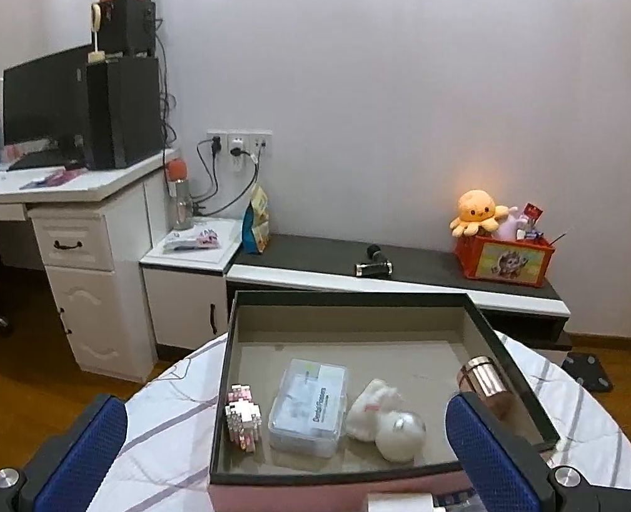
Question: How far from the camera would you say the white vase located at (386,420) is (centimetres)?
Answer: It's about 28.3 cm away.

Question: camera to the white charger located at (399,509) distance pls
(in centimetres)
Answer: 22.0 cm or so.

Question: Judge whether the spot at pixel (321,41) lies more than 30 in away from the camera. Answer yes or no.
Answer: yes

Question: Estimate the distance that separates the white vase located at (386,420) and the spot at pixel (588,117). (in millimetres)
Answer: Straight line: 1516 mm.

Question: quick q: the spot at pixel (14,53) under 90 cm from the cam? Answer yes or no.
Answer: no

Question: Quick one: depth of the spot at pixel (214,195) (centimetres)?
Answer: I'd say 144.5 cm.

